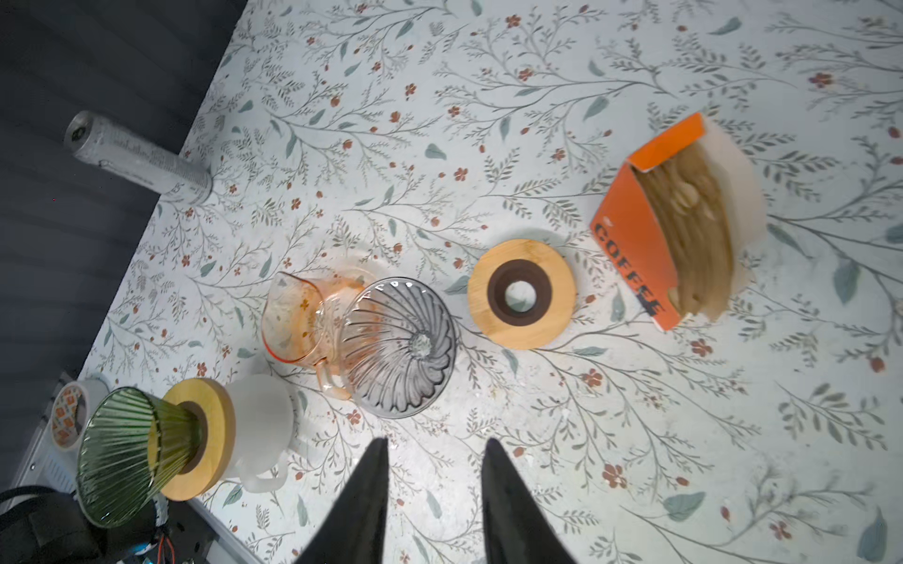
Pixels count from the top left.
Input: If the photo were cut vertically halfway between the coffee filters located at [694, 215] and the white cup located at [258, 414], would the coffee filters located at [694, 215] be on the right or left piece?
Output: right
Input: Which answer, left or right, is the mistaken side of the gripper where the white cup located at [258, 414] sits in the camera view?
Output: right
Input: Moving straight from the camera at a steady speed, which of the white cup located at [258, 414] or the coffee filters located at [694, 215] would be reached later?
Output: the white cup
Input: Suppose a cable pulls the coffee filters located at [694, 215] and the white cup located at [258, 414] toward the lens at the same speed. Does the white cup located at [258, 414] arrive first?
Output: no
